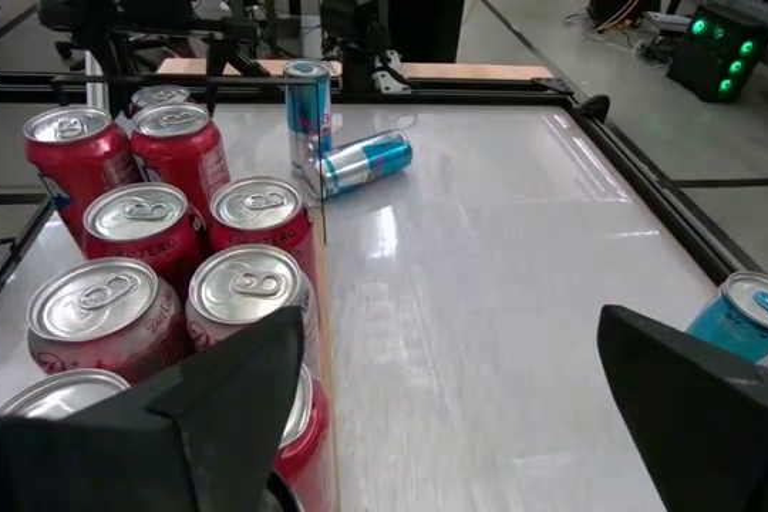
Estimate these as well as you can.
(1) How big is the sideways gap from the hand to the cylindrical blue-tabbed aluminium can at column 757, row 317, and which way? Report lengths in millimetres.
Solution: Compared with the fingertips, the cylindrical blue-tabbed aluminium can at column 757, row 317 sits off to the side by 208 millimetres right.
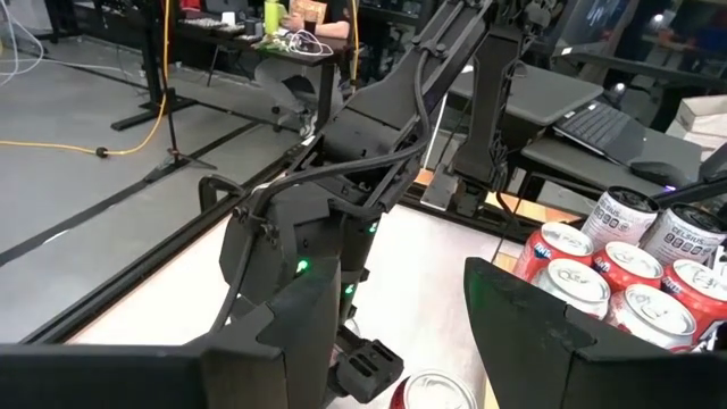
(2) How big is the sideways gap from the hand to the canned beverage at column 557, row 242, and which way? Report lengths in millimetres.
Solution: Compared with the fingertips, the canned beverage at column 557, row 242 sits off to the side by 186 millimetres right.
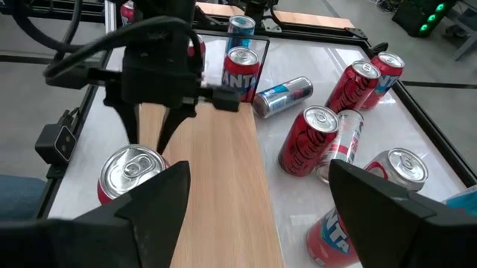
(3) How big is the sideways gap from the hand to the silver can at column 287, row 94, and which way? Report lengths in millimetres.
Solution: Compared with the fingertips, the silver can at column 287, row 94 sits off to the side by 90 millimetres right.
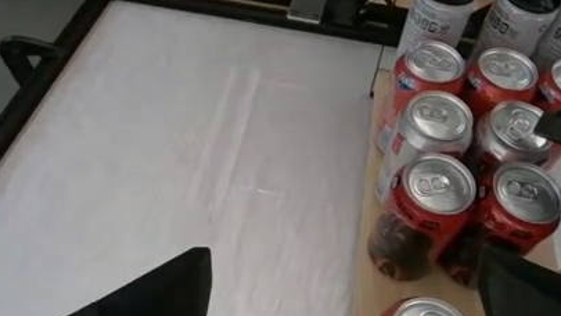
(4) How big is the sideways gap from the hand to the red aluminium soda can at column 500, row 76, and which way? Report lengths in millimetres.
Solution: Compared with the fingertips, the red aluminium soda can at column 500, row 76 sits off to the side by 170 millimetres right.
